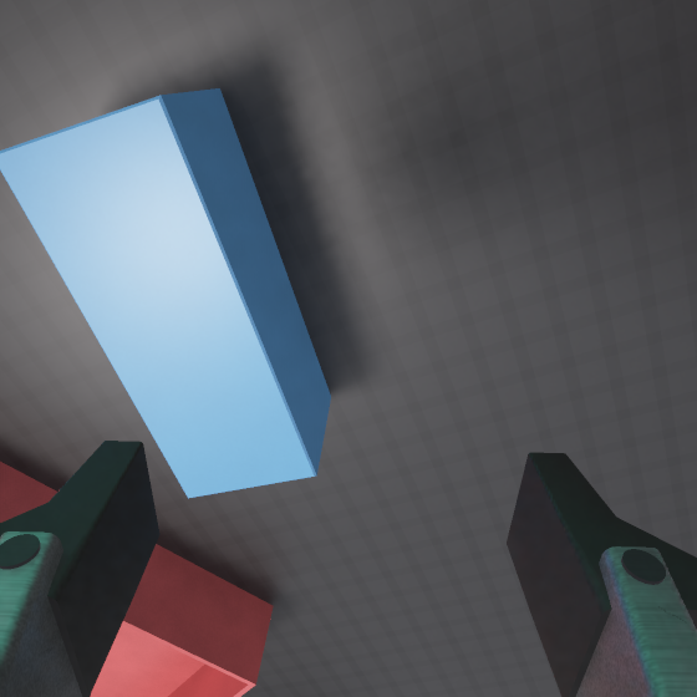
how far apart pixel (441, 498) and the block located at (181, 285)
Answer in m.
0.152
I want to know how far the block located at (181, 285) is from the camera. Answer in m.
0.139
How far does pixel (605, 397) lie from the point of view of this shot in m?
0.200
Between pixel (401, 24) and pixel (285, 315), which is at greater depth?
pixel (285, 315)
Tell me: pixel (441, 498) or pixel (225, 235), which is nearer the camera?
pixel (225, 235)
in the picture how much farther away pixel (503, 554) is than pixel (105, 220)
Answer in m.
0.114
